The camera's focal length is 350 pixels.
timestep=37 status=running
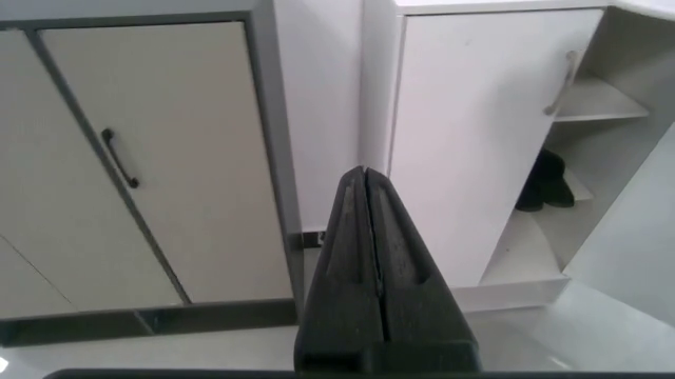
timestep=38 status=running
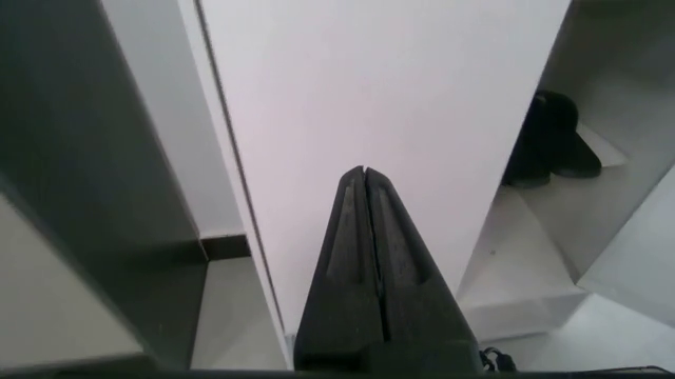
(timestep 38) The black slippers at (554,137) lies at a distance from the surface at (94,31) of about 62.6 centimetres.
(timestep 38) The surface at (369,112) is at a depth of 28.5 centimetres.
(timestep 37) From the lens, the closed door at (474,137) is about 55.9 centimetres away.
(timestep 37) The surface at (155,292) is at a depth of 77.8 centimetres.
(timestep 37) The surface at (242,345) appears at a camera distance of 90.0 centimetres.
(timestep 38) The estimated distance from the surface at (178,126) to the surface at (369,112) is 42.8 centimetres.
